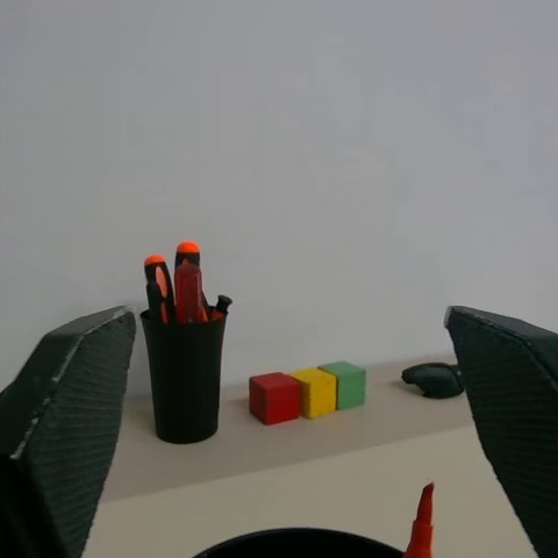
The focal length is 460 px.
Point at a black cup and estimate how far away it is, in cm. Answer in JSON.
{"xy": [185, 398], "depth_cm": 42.1}
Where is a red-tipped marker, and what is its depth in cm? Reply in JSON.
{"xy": [417, 541], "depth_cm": 11.4}
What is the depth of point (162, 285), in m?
0.438
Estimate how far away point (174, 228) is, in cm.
52.3
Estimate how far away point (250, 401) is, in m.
0.500
